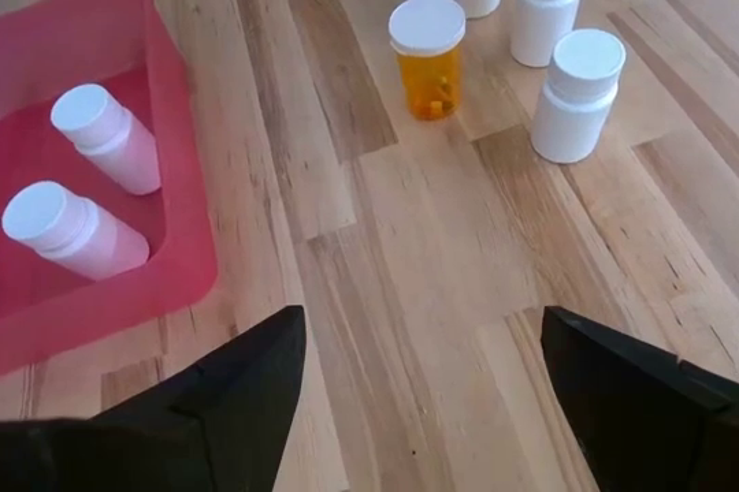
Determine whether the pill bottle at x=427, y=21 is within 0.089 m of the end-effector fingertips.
No.
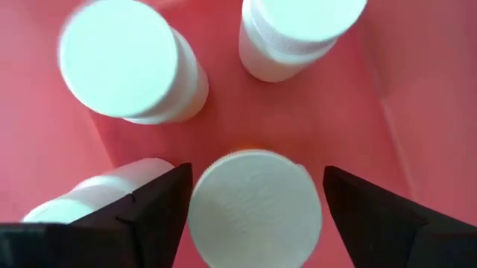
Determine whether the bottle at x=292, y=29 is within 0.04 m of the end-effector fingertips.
No.
